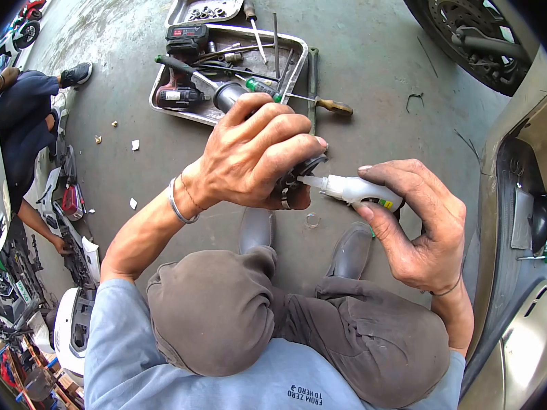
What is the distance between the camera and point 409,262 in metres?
0.129

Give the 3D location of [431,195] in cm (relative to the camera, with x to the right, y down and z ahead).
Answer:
(10.5, -0.8, 11.0)

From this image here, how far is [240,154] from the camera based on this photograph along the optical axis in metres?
0.154

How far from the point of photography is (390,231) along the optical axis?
5.61 inches

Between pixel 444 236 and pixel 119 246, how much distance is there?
0.359 metres

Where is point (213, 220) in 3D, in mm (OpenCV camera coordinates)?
(-172, 44, 589)

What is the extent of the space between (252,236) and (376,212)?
1.301ft

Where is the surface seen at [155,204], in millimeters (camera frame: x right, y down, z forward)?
(-144, -2, 228)

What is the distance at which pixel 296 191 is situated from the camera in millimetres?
182

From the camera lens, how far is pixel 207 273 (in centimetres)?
15.6

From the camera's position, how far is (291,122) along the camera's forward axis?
0.134 meters

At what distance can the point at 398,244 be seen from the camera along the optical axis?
0.456ft

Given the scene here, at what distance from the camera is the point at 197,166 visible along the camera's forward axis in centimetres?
21.2

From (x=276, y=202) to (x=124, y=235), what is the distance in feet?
0.725

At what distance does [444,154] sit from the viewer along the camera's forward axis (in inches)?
17.34

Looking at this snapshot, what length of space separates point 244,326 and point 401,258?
129mm

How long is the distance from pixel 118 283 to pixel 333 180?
11.59 inches
